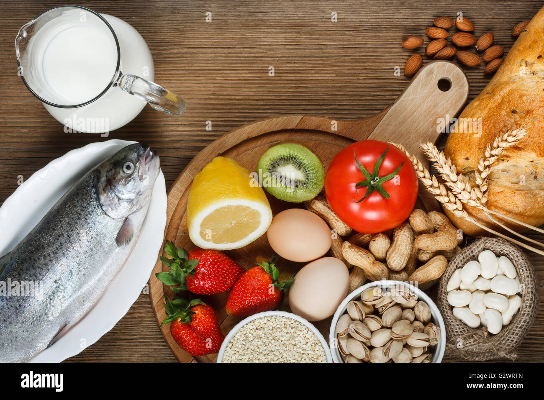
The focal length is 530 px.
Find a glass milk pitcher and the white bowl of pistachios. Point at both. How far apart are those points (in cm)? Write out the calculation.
Glass milk pitcher: at (90, 69), depth ≈ 44.7 cm
White bowl of pistachios: at (387, 326), depth ≈ 47.2 cm
Difference across the image ≈ 33.7 cm
Depth difference = 47.2 - 44.7 = 2.5 cm
Total distance = √(difference across the image² + depth difference²) = √(33.7² + 2.5²) = 33.8 cm
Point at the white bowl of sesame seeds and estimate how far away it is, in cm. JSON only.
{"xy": [275, 340], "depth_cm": 47.1}
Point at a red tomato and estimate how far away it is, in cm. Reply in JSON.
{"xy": [379, 185], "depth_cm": 45.1}
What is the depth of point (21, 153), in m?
0.537
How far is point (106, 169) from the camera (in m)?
0.448
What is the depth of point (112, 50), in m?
0.449
